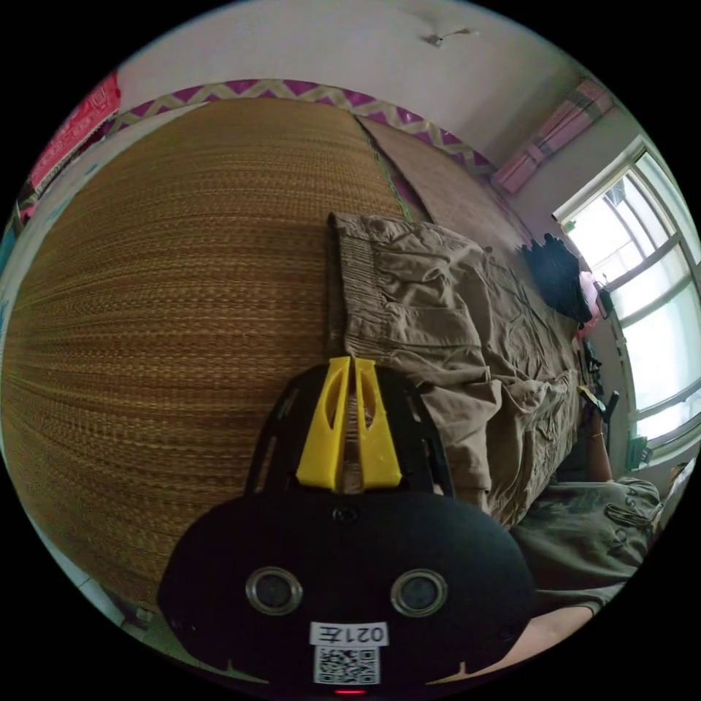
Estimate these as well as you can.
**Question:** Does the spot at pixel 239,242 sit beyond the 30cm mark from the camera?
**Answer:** no

